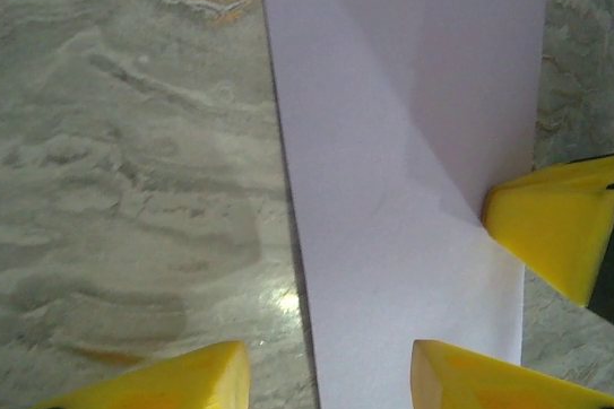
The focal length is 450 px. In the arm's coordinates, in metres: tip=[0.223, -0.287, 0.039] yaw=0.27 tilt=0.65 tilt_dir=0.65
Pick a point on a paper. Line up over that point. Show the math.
Paper: at (405, 32)
Going straight down, the gripper lands at: (272, 320)
Error right in the picture ≈ 0.041 m
Error up in the picture ≈ 0.072 m
Picture right, in the arm's axes = (cos(yaw), sin(yaw)) = (cos(0.27), sin(0.27)) = (0.964, 0.267)
Picture up, in the arm's axes = (-sin(yaw), cos(yaw)) = (-0.267, 0.964)
Move = error right · picture right + error up · picture up = 0.041 · (0.964, 0.267) + 0.072 · (-0.267, 0.964) = (0.020, 0.080) m
Target = tip + move = (0.223, -0.287) + (0.020, 0.080) = (0.243, -0.207) m
Length of the move = √(0.020² + 0.080²) = 0.082 m
Already lined up (within 0.02 m)? 0.082 ≥ 0.02, so no
